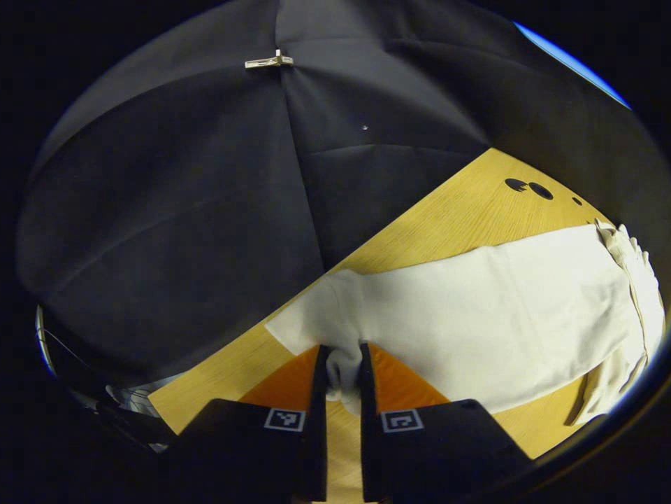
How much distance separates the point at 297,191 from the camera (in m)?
0.479

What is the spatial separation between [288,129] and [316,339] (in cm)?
42.9

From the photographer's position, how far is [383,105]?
1.232ft

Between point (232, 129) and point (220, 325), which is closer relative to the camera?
point (232, 129)

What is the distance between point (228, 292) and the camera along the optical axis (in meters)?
0.534

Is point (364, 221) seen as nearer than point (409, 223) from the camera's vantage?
No

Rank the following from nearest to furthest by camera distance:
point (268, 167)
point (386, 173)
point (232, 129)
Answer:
point (232, 129) → point (268, 167) → point (386, 173)

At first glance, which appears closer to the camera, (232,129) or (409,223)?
(409,223)

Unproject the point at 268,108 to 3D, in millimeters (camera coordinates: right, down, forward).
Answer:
(-134, -316, 336)

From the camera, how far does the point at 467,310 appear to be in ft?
0.538

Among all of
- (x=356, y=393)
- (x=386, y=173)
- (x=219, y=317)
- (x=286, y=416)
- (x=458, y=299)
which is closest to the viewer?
(x=286, y=416)

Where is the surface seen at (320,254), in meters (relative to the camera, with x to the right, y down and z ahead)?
(-0.042, 0.008, 0.626)

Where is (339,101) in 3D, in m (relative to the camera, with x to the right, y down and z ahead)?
(0.002, -0.357, 0.370)

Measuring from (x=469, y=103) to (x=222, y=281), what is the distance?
0.744 metres

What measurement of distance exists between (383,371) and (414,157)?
510 mm

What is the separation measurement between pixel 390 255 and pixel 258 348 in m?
0.161

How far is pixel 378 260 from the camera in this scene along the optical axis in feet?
0.726

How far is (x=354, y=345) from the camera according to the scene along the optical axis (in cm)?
14.5

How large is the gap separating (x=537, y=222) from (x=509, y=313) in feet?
0.679

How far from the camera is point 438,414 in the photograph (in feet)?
0.192

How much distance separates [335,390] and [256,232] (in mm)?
437

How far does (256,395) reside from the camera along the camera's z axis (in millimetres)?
82

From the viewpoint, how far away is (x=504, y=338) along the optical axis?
0.138 metres
